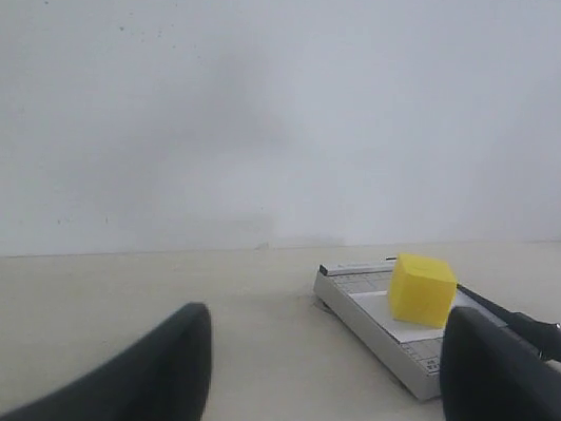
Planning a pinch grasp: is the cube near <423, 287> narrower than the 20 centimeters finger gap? yes
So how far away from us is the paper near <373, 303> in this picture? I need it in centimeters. 62 centimeters
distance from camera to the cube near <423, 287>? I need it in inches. 23 inches
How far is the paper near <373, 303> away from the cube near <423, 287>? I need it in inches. 3 inches
